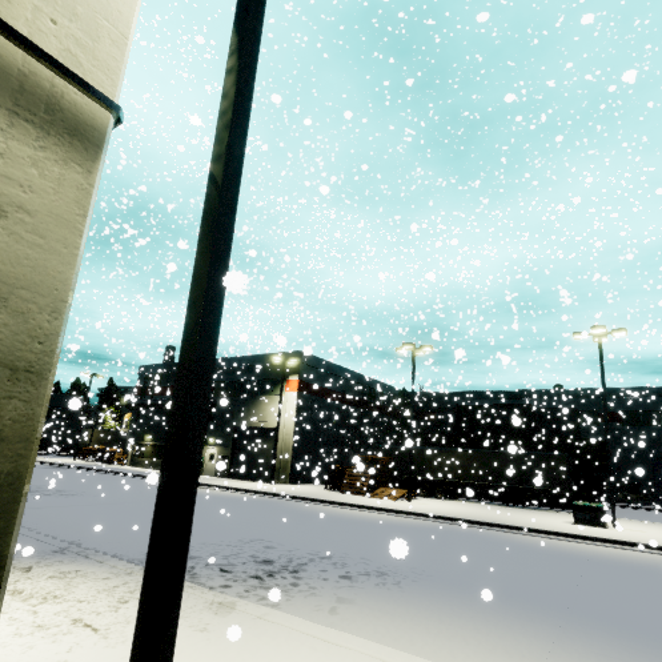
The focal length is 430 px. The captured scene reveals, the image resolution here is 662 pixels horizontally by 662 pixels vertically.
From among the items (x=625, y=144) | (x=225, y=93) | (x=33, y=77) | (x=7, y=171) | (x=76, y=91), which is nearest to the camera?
(x=7, y=171)

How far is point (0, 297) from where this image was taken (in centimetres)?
266

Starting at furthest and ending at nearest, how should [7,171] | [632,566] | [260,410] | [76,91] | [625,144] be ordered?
[260,410], [632,566], [625,144], [76,91], [7,171]

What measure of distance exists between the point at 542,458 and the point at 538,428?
7619 mm

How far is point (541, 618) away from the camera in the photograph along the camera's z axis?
25.0 ft

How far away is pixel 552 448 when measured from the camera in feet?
110

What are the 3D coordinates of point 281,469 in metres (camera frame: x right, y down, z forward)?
(-3.88, 11.22, 33.68)

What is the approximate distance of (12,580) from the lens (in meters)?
7.24

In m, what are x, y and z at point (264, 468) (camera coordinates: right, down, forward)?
(-5.51, 11.64, 35.33)

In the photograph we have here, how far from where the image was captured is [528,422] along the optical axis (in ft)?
114

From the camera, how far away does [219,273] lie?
3.10 meters

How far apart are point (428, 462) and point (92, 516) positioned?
25329 millimetres

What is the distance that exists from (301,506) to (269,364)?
17.2m

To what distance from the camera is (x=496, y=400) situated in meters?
47.0

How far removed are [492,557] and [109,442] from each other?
5601 centimetres

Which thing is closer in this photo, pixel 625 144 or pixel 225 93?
pixel 225 93

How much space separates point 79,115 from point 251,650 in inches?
234

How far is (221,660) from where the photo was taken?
4.86 meters

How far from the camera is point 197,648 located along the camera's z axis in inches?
202

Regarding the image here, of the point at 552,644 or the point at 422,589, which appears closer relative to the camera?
the point at 552,644

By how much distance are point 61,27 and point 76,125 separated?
0.68 meters

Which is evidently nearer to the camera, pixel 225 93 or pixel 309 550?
pixel 225 93

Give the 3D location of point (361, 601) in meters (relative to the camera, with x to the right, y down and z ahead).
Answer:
(0.61, 5.27, 7.98)
